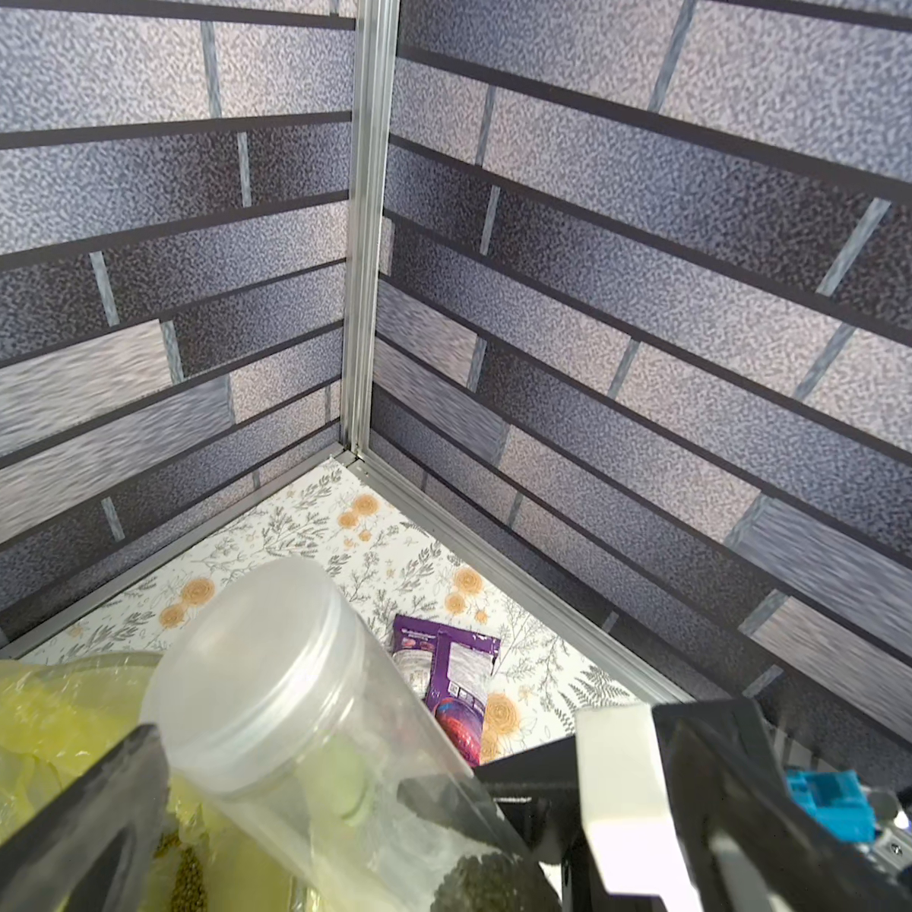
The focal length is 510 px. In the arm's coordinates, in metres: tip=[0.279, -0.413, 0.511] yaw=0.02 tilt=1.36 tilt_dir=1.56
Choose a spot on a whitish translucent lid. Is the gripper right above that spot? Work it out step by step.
Whitish translucent lid: at (259, 672)
Spot straight below the gripper: (387, 846)
Gap right in the picture ~ -0.034 m
Gap up in the picture ~ 0.019 m
Picture right, in the arm's axes = (cos(yaw), sin(yaw)) = (cos(0.02), sin(0.02)) = (1.000, 0.020)
Picture up, in the arm's axes = (-sin(yaw), cos(yaw)) = (-0.020, 1.000)
Move = gap right * picture right + gap up * picture up = -0.034 * (1.000, 0.020) + 0.019 * (-0.020, 1.000) = (-0.034, 0.018) m
Target = tip + move = (0.279, -0.413) + (-0.034, 0.018) = (0.245, -0.395) m
Length of the move = sqrt((-0.034)**2 + 0.018**2) = 0.038 m
Lined up (within 0.02 m)? 0.038 >= 0.02, so no
